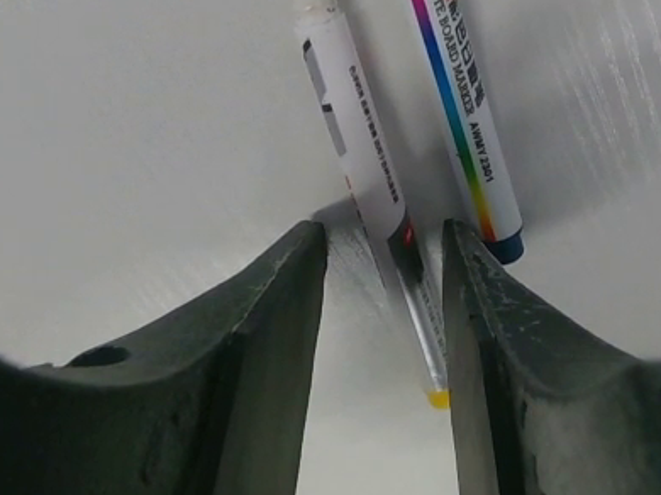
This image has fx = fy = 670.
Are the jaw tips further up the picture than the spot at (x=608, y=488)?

Yes.

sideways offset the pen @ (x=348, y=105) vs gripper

From here, 1.3 cm to the left.

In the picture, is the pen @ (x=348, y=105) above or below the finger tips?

The pen @ (x=348, y=105) appears above the finger tips in the picture.

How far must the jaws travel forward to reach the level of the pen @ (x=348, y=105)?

Close to 0.9 cm.

